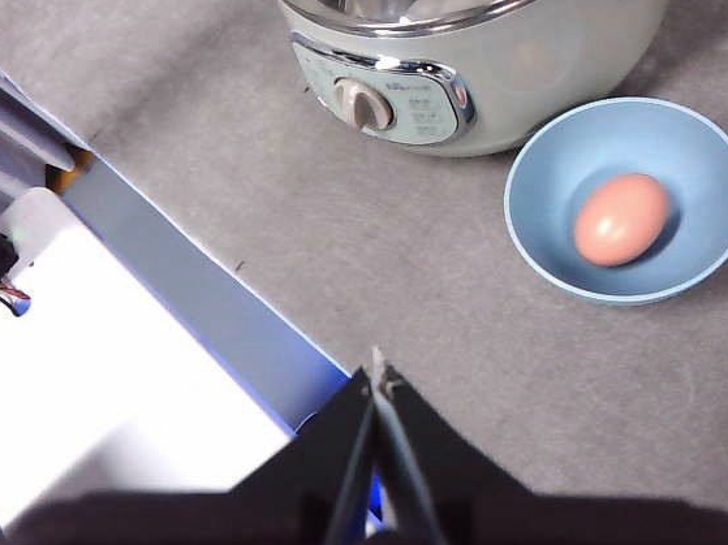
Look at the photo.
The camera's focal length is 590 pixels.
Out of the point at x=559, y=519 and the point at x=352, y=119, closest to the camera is the point at x=559, y=519.
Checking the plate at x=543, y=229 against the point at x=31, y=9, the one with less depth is the plate at x=543, y=229.
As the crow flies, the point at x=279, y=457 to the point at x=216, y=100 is 47cm.
